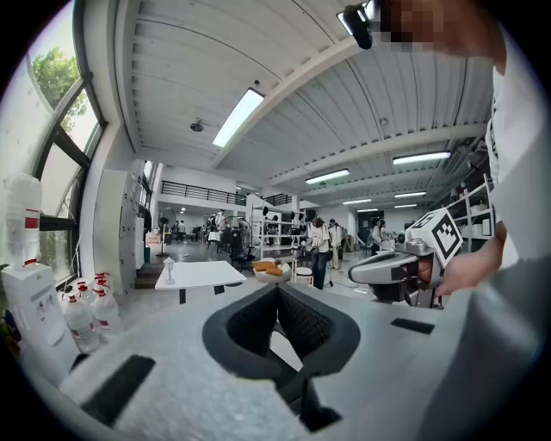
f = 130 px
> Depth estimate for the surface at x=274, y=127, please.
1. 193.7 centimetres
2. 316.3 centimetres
1
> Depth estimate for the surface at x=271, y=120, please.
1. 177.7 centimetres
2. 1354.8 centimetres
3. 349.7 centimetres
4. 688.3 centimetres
1
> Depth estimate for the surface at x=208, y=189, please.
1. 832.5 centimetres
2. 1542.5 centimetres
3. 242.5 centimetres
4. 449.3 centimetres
4
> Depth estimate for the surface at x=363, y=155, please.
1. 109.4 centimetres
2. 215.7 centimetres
2
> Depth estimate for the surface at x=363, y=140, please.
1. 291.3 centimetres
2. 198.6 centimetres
2
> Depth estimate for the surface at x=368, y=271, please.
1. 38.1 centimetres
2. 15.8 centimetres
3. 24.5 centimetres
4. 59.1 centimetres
2
